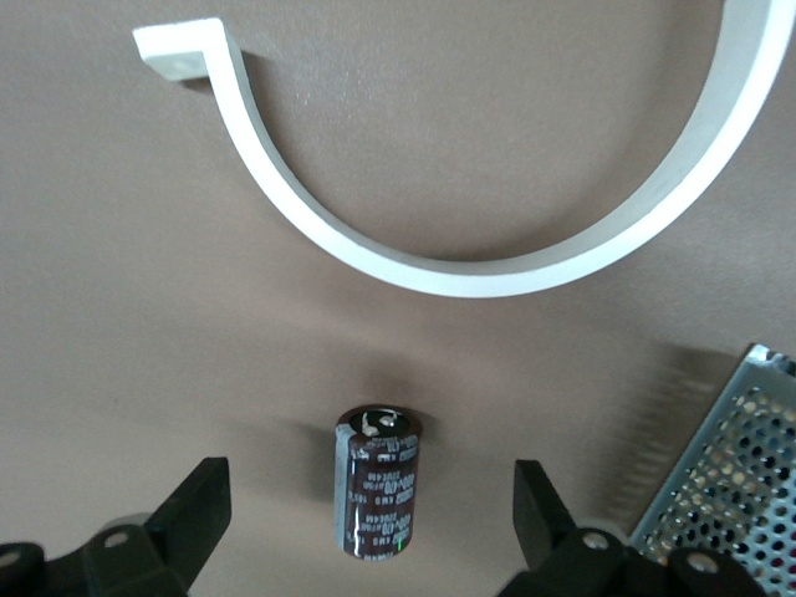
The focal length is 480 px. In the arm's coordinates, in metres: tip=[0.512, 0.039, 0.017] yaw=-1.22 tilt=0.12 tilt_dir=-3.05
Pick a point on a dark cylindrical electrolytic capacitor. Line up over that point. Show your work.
Dark cylindrical electrolytic capacitor: pixel (377, 435)
Spot straight below the gripper: (371, 486)
Offset right in the image ≈ 0.002 m
Offset up in the image ≈ 0.016 m
Image right, in the arm's axes = (cos(yaw), sin(yaw)) = (cos(-1.22), sin(-1.22)) = (0.344, -0.939)
Image up, in the arm's axes = (-sin(yaw), cos(yaw)) = (0.939, 0.344)
Move = offset right · image right + offset up · image up = 0.002 · (0.344, -0.939) + 0.016 · (0.939, 0.344) = (0.016, 0.004) m
Goal = tip + move = (0.512, 0.039) + (0.016, 0.004) = (0.528, 0.043) m
Length of the move = √(0.016² + 0.004²) = 0.016 m
Lined up already (within 0.02 m)? 0.016 < 0.02, so yes
